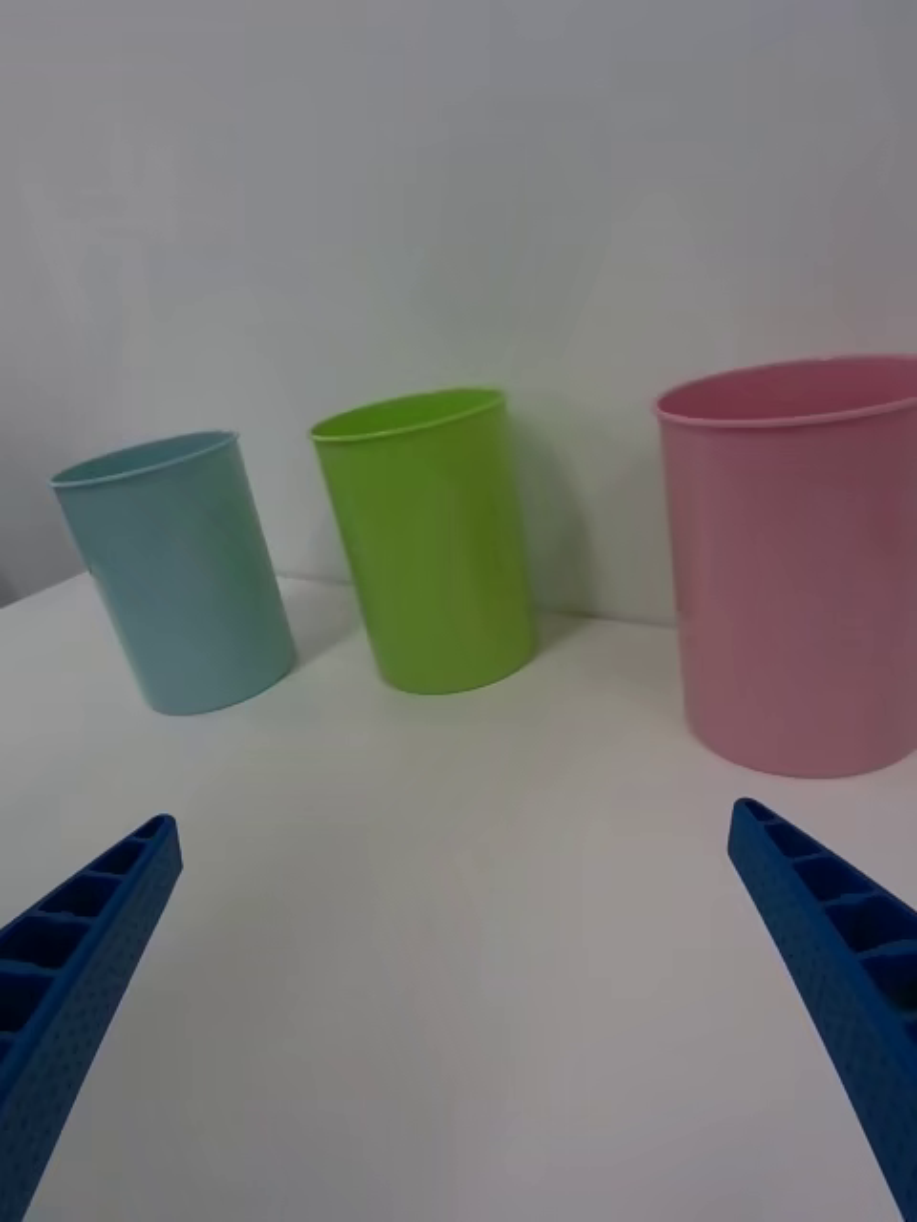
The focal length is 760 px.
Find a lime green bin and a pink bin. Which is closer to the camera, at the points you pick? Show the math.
Lime green bin: at (430, 539), depth ~ 54.6 cm
Pink bin: at (791, 564), depth ~ 37.6 cm
Comparison: 37.6 < 54.6
Closer: pink bin
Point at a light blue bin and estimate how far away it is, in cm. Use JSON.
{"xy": [176, 568], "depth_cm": 60.3}
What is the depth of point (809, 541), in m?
0.367
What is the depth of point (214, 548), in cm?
61.6
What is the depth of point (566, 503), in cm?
63.1
